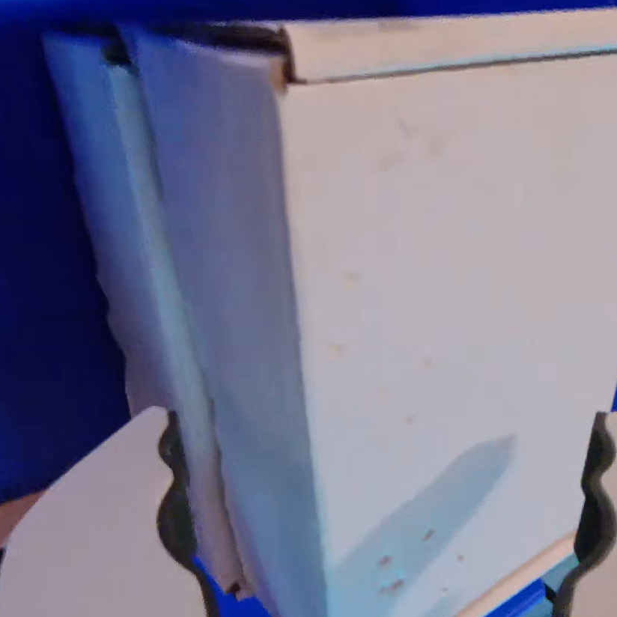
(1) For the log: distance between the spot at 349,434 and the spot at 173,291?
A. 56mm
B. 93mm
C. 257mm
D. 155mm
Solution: A
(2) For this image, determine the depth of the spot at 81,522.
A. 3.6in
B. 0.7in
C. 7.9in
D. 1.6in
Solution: A
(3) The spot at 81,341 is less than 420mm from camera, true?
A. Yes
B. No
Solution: A
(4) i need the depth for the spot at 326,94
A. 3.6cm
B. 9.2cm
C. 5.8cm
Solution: B
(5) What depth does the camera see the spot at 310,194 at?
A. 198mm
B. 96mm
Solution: B
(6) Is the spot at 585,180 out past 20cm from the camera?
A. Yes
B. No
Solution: B
